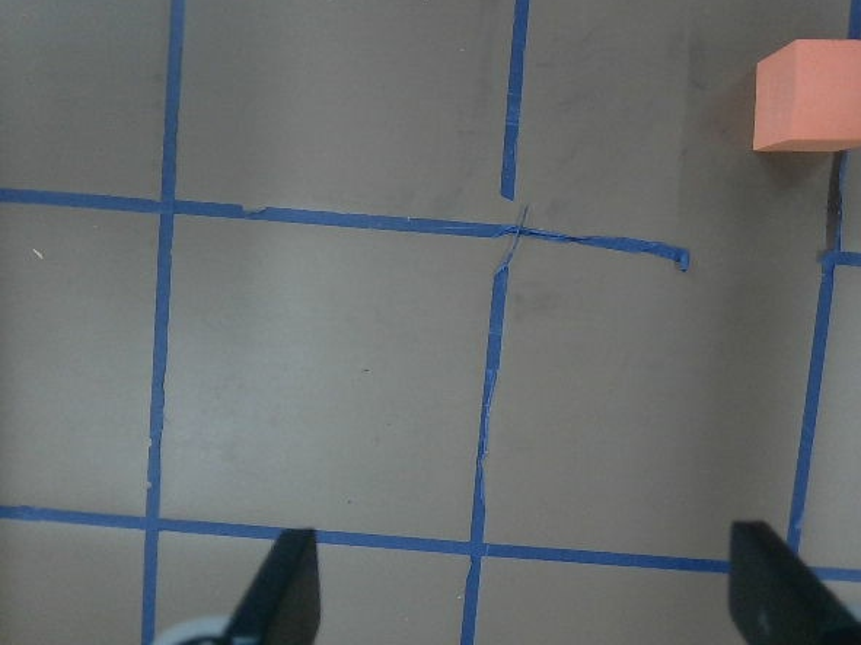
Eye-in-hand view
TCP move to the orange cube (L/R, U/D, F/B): right by 21 cm, then up by 16 cm, then forward by 28 cm
